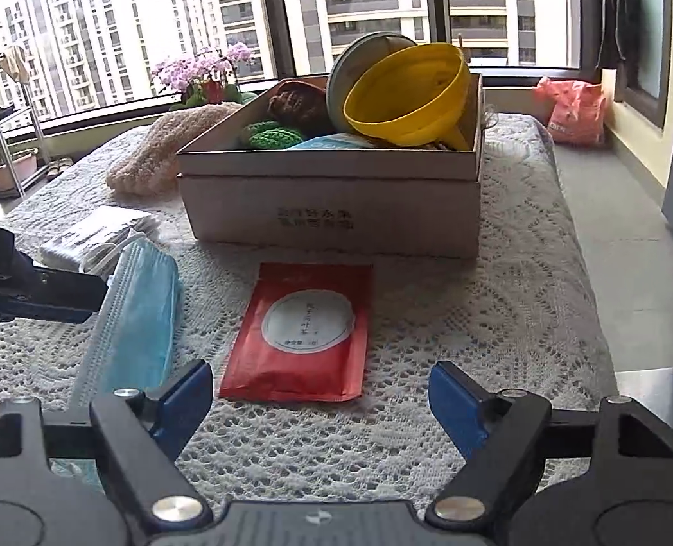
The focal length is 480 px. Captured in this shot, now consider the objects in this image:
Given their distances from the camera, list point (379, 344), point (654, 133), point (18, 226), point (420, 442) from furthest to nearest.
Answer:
point (654, 133), point (18, 226), point (379, 344), point (420, 442)

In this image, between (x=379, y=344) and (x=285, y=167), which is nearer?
(x=379, y=344)

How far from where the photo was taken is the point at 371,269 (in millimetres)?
276

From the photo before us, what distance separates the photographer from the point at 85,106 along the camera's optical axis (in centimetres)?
218.1

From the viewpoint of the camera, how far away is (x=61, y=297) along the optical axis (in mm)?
186

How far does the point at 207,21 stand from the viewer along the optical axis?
6.117 feet

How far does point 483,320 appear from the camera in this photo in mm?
235

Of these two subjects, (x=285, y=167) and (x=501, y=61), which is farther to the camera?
(x=501, y=61)

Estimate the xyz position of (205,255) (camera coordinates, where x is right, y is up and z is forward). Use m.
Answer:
(-0.089, 0.012, 0.316)

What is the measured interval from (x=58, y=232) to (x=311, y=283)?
0.263 metres

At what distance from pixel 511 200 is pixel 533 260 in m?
0.074

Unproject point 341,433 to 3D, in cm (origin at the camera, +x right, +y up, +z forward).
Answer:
(0.3, -6.7, 19.3)

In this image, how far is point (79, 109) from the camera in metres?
2.195

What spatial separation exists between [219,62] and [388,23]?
2.343ft

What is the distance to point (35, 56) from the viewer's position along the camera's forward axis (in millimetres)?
2006

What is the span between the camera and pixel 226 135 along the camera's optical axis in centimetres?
35.2

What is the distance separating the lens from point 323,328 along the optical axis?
24.3cm

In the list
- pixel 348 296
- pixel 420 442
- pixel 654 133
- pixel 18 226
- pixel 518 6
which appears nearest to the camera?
pixel 420 442

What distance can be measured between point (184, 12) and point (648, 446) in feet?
7.463

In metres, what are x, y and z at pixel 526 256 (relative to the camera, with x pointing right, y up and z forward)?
(0.115, 0.009, 0.273)

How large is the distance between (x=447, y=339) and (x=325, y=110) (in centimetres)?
23.2

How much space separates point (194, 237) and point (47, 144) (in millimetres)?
2434
